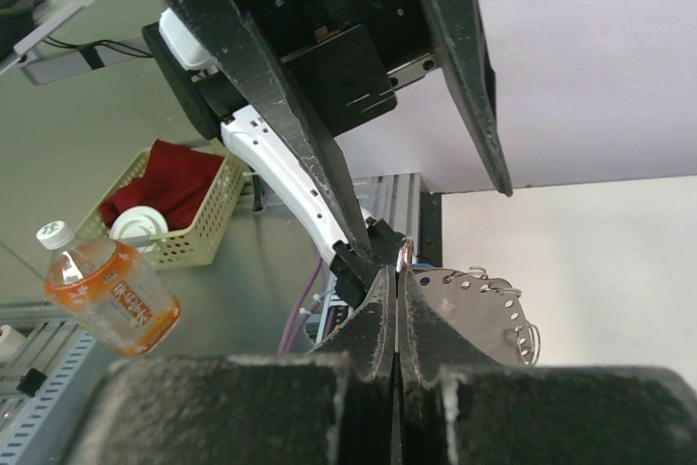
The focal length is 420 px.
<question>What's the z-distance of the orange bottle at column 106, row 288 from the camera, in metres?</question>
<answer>0.487 metres</answer>
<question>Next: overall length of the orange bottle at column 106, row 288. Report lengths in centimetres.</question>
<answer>19.5 centimetres</answer>
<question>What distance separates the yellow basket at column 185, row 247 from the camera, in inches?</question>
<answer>25.4 inches</answer>
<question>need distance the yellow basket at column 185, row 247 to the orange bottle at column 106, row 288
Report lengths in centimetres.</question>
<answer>16.4 centimetres</answer>
